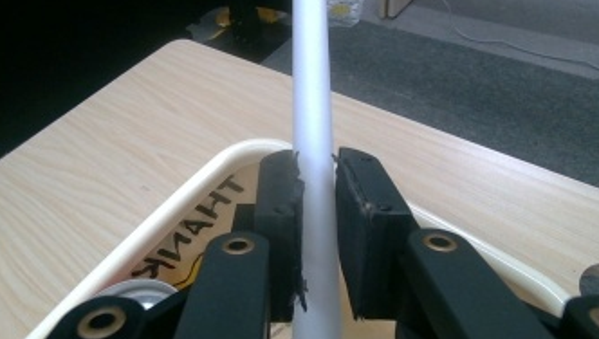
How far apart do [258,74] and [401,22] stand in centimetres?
132.2

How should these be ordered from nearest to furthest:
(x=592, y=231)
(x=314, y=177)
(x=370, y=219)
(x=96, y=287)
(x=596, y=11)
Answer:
(x=370, y=219) → (x=314, y=177) → (x=96, y=287) → (x=592, y=231) → (x=596, y=11)

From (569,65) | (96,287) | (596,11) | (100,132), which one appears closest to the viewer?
(96,287)

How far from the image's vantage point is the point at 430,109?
1282mm

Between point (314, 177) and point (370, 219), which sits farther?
point (314, 177)

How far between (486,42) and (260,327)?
64.90 inches

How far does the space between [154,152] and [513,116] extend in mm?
1159

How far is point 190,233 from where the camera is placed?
0.18 meters

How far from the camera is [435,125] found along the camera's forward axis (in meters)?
1.23

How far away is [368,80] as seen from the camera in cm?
140.1

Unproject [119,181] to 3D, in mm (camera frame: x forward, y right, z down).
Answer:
(382, -179, 12)

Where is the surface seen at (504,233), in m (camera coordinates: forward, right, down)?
(0.305, 0.154, 0.048)

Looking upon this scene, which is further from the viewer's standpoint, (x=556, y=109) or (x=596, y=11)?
(x=596, y=11)

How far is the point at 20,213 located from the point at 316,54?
37.9 cm

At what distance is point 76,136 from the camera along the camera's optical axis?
1.417ft

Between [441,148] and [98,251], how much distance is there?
0.32 m

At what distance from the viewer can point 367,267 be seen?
0.251 ft

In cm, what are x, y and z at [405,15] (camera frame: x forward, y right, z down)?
(162.8, 43.7, -64.3)

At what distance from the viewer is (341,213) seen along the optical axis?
0.09 metres

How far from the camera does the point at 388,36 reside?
154.6 centimetres

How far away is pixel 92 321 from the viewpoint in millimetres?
55

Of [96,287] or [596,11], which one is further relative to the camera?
[596,11]

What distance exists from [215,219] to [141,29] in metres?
1.14
